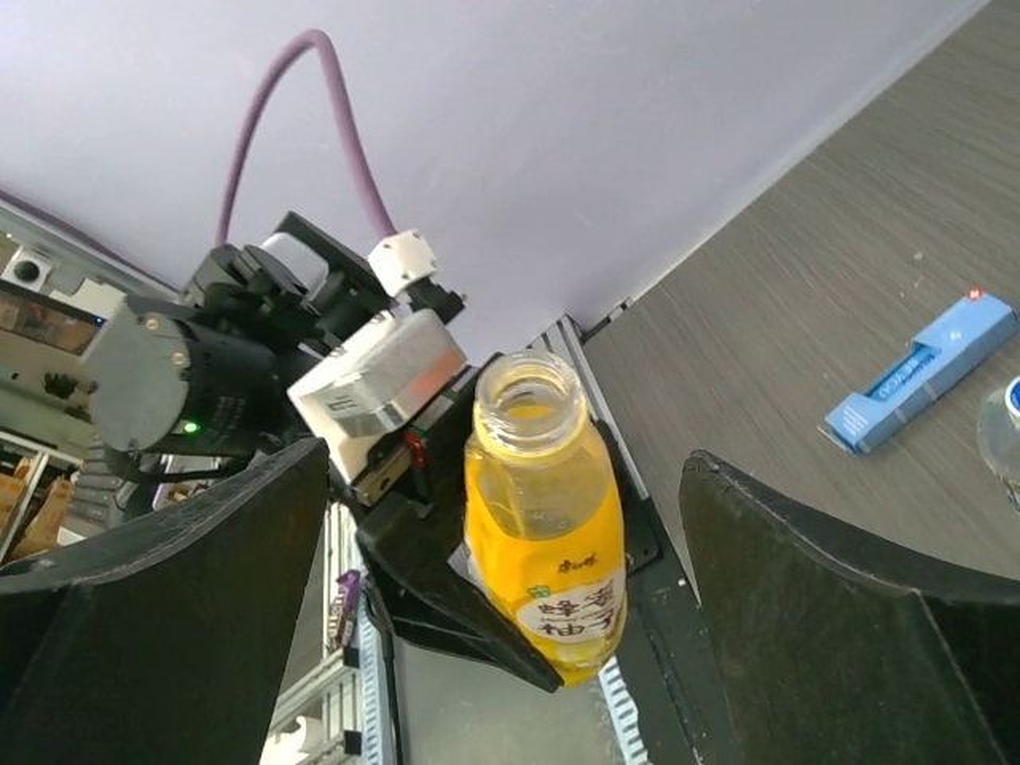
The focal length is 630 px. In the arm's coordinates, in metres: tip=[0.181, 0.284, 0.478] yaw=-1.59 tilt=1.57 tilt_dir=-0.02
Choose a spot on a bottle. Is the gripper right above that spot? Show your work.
Bottle: pixel (544, 521)
Going straight down, the gripper lands at: (956, 741)
Error right in the image ≈ -0.017 m
Error up in the image ≈ 0.004 m
Image right, in the arm's axes = (cos(yaw), sin(yaw)) = (cos(-1.59), sin(-1.59)) = (-0.019, -1.000)
Image up, in the arm's axes = (-sin(yaw), cos(yaw)) = (1.000, -0.019)
Move = error right * image right + error up * image up = -0.017 * (-0.019, -1.000) + 0.004 * (1.000, -0.019) = (0.004, 0.017) m
Goal = tip + move = (0.181, 0.284) + (0.004, 0.017) = (0.185, 0.301) m
Distance to move = sqrt(0.004^2 + 0.017^2) = 0.017 m
Lined up (within 0.02 m)? 0.017 < 0.02, so yes
